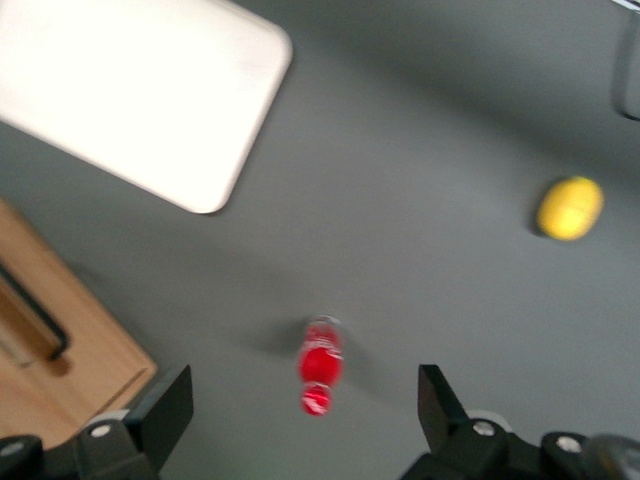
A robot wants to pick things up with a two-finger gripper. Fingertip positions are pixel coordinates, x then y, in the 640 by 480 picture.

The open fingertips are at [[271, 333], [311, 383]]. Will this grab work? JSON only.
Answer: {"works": false, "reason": "finger_hits_object"}

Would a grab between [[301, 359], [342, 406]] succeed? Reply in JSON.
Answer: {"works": true}

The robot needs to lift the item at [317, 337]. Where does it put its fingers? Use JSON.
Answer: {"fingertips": [[294, 379], [339, 382]]}

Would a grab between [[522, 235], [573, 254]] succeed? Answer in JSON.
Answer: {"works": false, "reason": "misses"}

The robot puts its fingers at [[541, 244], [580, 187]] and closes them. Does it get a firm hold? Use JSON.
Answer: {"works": false, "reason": "finger_hits_object"}

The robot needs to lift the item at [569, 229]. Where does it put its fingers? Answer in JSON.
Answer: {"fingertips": [[537, 195], [598, 215]]}

